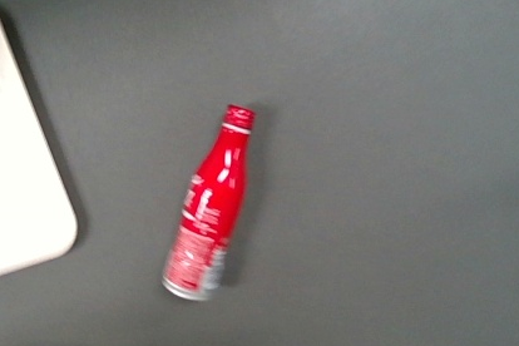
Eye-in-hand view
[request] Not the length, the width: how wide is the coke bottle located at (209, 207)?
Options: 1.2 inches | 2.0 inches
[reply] 2.0 inches
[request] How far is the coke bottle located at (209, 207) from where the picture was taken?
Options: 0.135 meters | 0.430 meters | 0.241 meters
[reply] 0.430 meters
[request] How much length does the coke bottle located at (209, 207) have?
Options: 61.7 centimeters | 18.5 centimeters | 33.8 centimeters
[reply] 18.5 centimeters
